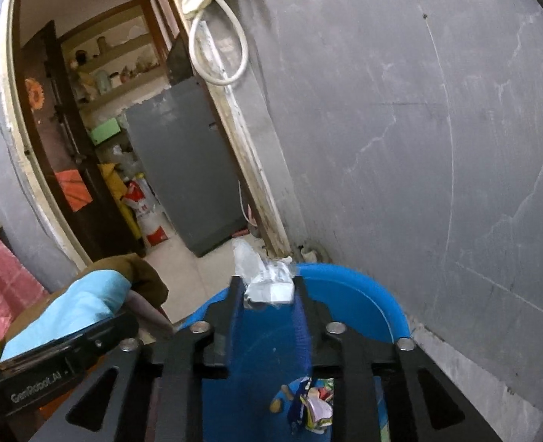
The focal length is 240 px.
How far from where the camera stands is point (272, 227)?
3.033 feet

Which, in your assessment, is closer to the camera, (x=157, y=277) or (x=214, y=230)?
(x=157, y=277)

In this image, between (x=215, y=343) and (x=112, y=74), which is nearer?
(x=215, y=343)

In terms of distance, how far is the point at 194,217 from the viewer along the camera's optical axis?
1.151 metres

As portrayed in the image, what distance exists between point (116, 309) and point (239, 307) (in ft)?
0.716

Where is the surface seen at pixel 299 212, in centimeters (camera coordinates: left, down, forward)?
(-11.0, -3.5, 93.0)

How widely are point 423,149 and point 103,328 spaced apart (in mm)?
474

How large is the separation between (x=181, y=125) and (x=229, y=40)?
19.43 inches

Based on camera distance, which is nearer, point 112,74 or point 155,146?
point 155,146

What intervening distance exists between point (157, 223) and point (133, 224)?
187mm

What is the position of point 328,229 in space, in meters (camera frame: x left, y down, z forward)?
(-0.200, 0.029, 0.799)

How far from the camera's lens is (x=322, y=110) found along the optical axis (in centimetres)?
51.5

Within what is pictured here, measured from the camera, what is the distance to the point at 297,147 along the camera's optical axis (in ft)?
2.316

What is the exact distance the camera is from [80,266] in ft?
1.982

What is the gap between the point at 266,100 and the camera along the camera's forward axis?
2.314 feet

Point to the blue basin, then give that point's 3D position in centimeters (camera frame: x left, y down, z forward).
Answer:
(380, 307), at (-11.6, 9.1, 21.6)

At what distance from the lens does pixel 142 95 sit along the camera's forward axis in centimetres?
153.9

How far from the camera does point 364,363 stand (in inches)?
2.29
